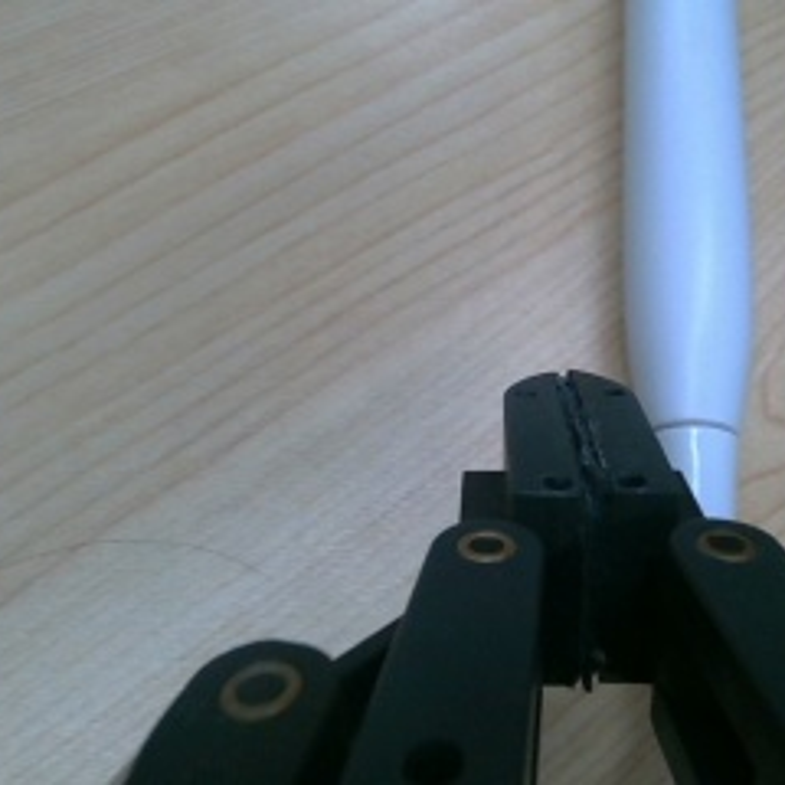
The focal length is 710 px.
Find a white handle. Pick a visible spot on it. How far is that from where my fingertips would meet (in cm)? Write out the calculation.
Where the fingertips would meet: pixel (551, 405), depth ~ 11.2 cm
White handle: pixel (685, 210), depth ~ 13.9 cm
Forward = object depth - fingertip depth = 13.9 - 11.2 = 2.7 cm
Right of the fingertips ~ 2.9 cm
Down from the fingertips ~ -3.8 cm
Straight-line distance = sqrt(forward**2 + right**2 + down**2) = sqrt(2.7**2 + 2.9**2 + (-3.8)**2) = 5.5 cm
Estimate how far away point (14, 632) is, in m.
0.117
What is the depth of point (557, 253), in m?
0.152
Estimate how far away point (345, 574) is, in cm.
12.4
